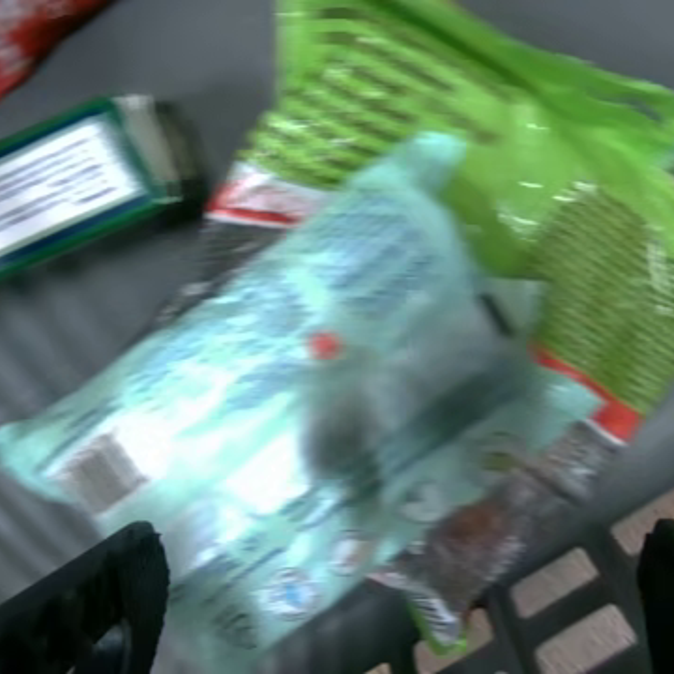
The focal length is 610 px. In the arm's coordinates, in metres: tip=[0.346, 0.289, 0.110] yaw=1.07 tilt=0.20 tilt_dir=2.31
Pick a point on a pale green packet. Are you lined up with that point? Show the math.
Pale green packet: pixel (334, 403)
Where the gripper would land: (391, 451)
Gap right in the image ≈ -0.012 m
Gap up in the image ≈ 0.011 m
Image right, in the arm's axes = (cos(yaw), sin(yaw)) = (cos(1.07), sin(1.07)) = (0.480, 0.877)
Image up, in the arm's axes = (-sin(yaw), cos(yaw)) = (-0.877, 0.480)
Move = gap right × image right + gap up × image up = -0.012 × (0.480, 0.877) + 0.011 × (-0.877, 0.480) = (-0.015, -0.005) m
New position = tip + move = (0.346, 0.289) + (-0.015, -0.005) = (0.331, 0.284) m
Distance to move = √((-0.015)² + (-0.005)²) = 0.016 m
Lined up (within 0.02 m)? 0.016 < 0.02, so yes
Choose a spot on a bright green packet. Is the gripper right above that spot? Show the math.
Bright green packet: pixel (620, 195)
Where the gripper would land: (391, 451)
Gap right in the image ≈ 0.053 m
Gap up in the image ≈ 0.053 m
Image right, in the arm's axes = (cos(yaw), sin(yaw)) = (cos(1.07), sin(1.07)) = (0.480, 0.877)
Image up, in the arm's axes = (-sin(yaw), cos(yaw)) = (-0.877, 0.480)
Move = gap right × image right + gap up × image up = 0.053 × (0.480, 0.877) + 0.053 × (-0.877, 0.480) = (-0.021, 0.072) m
New position = tip + move = (0.346, 0.289) + (-0.021, 0.072) = (0.325, 0.361) m
Distance to move = √((-0.021)² + 0.072²) = 0.075 m
Lined up (within 0.02 m)? 0.075 ≥ 0.02, so no
